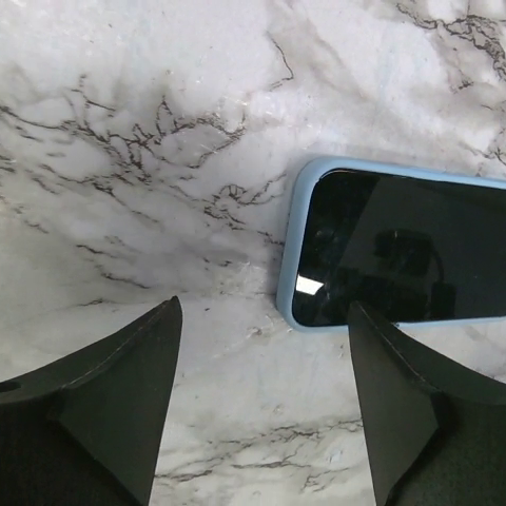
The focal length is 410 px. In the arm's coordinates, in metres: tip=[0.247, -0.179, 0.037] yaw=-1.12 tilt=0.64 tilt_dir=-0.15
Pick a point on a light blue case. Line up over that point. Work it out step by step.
Light blue case: pixel (317, 168)
Where the gripper would land: (241, 282)
Gap right in the image: about 0.029 m
Gap up in the image: about 0.046 m
Image right, in the arm's axes = (cos(yaw), sin(yaw)) = (cos(-1.12), sin(-1.12)) = (0.436, -0.900)
Image up, in the arm's axes = (-sin(yaw), cos(yaw)) = (0.900, 0.436)
Move = gap right * image right + gap up * image up = 0.029 * (0.436, -0.900) + 0.046 * (0.900, 0.436) = (0.054, -0.006) m
New position = tip + move = (0.247, -0.179) + (0.054, -0.006) = (0.301, -0.185) m
Length of the move = sqrt(0.054^2 + (-0.006)^2) = 0.054 m
Already lined up (within 0.02 m)? 0.054 >= 0.02, so no
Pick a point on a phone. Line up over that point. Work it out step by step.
Phone: pixel (430, 247)
Where the gripper would land: (241, 282)
Gap right in the image: about 0.087 m
Gap up in the image: about 0.008 m
Image right, in the arm's axes = (cos(yaw), sin(yaw)) = (cos(-1.12), sin(-1.12)) = (0.436, -0.900)
Image up, in the arm's axes = (-sin(yaw), cos(yaw)) = (0.900, 0.436)
Move = gap right * image right + gap up * image up = 0.087 * (0.436, -0.900) + 0.008 * (0.900, 0.436) = (0.045, -0.075) m
New position = tip + move = (0.247, -0.179) + (0.045, -0.075) = (0.292, -0.254) m
Length of the move = sqrt(0.045^2 + (-0.075)^2) = 0.087 m
Already lined up (within 0.02 m)? 0.087 >= 0.02, so no
